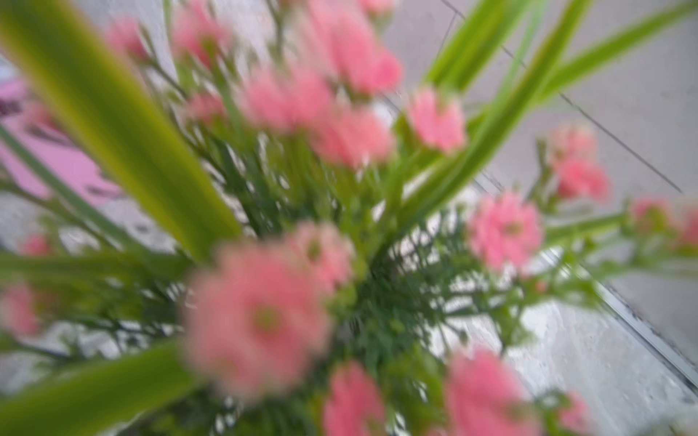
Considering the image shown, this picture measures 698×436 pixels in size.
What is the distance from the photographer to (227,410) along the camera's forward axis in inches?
2.59

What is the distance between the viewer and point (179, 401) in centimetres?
6.8

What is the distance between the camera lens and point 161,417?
0.064 meters

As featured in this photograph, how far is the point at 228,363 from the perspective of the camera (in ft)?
0.190

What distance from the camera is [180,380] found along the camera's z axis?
0.075 meters

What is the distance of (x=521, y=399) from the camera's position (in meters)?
0.052
